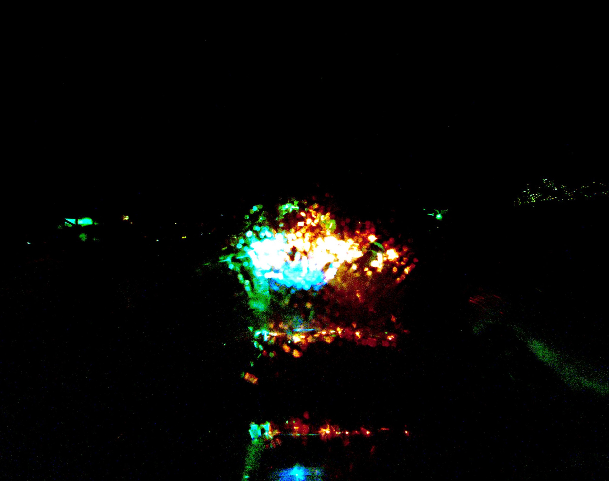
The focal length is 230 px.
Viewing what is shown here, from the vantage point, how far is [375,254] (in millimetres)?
10239

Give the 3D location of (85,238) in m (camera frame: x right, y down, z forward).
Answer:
(-5.22, -0.05, 5.57)

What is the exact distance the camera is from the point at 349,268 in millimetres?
12736

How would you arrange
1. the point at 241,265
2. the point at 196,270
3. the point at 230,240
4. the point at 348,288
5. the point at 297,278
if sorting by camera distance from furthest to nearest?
the point at 230,240, the point at 241,265, the point at 196,270, the point at 348,288, the point at 297,278

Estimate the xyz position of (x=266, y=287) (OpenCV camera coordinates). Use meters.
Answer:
(-1.03, 1.26, 6.22)

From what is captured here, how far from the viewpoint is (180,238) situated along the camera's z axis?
62.7 feet

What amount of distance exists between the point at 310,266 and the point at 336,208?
44815 millimetres

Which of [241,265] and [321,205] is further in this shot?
[321,205]

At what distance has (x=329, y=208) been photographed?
164ft

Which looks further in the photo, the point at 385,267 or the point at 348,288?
the point at 385,267

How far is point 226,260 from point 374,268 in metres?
14.4

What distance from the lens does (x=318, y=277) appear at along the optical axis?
621 centimetres

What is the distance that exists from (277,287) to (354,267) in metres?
5.50

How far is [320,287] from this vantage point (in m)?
6.17

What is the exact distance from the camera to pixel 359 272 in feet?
34.0

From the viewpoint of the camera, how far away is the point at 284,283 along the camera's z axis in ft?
20.4

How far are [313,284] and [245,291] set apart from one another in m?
2.35

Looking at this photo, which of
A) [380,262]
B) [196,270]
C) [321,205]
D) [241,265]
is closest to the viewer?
[380,262]

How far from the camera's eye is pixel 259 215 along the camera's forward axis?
628 inches

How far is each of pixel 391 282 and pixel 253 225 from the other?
10.4m

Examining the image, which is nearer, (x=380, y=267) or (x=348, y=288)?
(x=348, y=288)

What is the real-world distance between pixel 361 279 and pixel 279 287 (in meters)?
4.53

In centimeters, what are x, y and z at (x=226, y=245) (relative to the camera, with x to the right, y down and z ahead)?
(-1089, 65, 3229)
